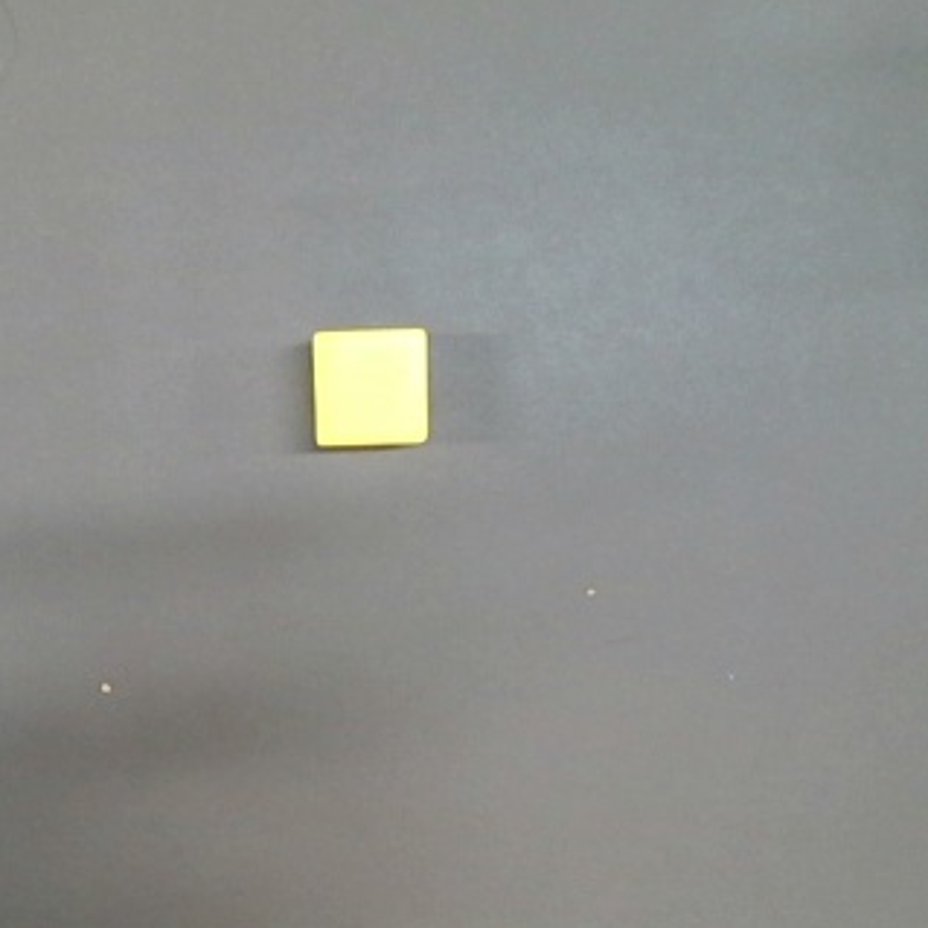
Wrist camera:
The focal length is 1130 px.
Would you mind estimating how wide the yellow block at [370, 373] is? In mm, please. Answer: 48mm
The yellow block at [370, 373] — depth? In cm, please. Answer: Maybe 49.0cm.
